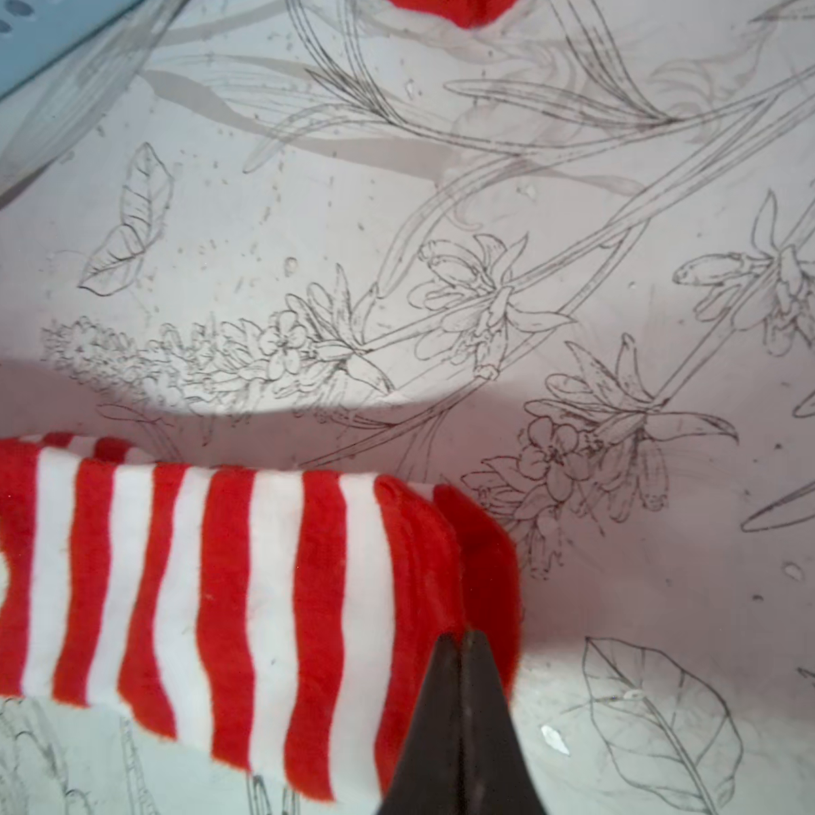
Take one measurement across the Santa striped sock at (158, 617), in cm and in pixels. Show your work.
Actual size ≈ 8.5 cm
Edges: (144, 727), (180, 464)
Apparent size = √((180 − 144)² + (727 − 464)²) = 265 px
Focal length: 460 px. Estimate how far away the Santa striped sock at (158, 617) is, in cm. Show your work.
Depth = focal length × actual size / apparent size = 460 × 8.5 / 265 = 14.8 cm
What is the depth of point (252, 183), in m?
0.17
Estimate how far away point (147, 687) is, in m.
0.15
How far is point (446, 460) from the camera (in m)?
0.14
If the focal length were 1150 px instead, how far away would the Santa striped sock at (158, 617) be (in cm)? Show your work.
Depth = focal length × actual size / apparent size = 1150 × 8.5 / 265 = 36.9 cm
